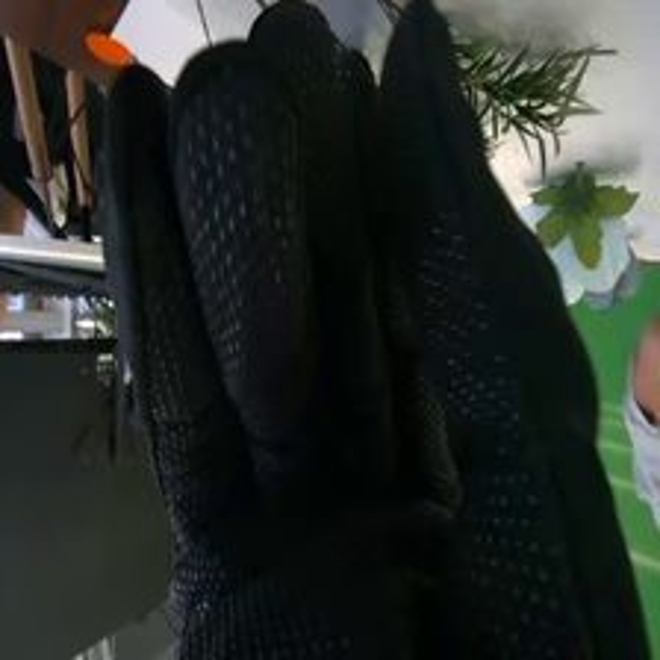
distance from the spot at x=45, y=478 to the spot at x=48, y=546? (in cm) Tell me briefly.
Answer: Best guess: 7.2cm.
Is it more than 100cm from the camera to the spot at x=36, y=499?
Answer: no
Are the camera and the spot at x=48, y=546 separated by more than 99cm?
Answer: no
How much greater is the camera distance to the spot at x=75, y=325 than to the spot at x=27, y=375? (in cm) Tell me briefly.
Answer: Around 12.4cm deeper.
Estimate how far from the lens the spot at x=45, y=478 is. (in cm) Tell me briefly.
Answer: Its depth is about 61.4cm.
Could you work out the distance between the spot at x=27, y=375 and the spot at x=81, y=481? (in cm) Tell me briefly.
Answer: I'd say 14.7cm.
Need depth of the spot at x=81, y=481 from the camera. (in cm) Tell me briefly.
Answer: 65.8cm, roughly.
